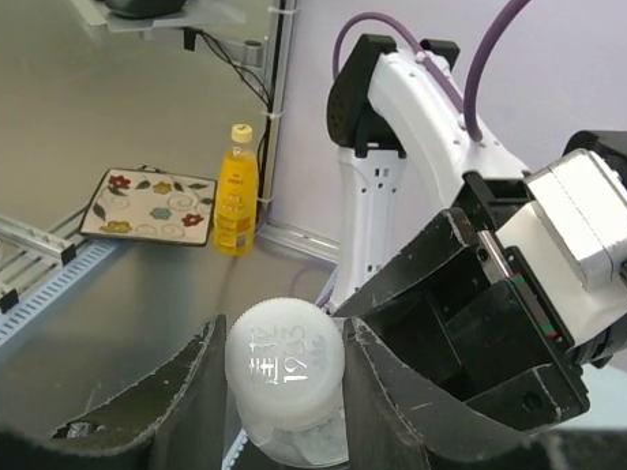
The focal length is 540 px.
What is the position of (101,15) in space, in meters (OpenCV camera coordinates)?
(-0.255, -0.263, 0.640)

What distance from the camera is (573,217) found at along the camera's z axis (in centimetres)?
19.3

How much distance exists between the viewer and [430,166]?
0.400 meters

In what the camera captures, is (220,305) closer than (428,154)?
No

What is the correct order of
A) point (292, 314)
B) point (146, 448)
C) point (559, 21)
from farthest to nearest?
1. point (559, 21)
2. point (292, 314)
3. point (146, 448)

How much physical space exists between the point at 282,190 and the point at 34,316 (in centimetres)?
45.5

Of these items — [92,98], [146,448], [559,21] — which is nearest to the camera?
[146,448]

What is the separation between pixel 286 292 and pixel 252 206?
0.151m

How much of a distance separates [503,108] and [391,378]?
29.07 inches

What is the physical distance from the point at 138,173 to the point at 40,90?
638mm

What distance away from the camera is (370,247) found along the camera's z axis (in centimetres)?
58.5

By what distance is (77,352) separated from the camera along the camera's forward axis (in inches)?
27.42

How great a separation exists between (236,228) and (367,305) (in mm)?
624

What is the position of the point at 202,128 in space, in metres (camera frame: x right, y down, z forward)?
(-0.207, -0.196, 0.993)

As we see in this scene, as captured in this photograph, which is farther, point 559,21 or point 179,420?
point 559,21

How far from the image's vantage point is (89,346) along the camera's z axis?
706 mm

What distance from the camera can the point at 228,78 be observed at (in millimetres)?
908

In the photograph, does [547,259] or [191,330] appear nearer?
[547,259]

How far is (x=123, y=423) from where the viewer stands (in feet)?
0.236

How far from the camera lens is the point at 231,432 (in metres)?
0.630

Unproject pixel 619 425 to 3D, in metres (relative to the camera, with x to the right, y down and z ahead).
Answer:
(0.428, 0.267, 0.742)

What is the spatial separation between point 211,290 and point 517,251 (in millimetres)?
656

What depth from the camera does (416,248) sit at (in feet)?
0.845
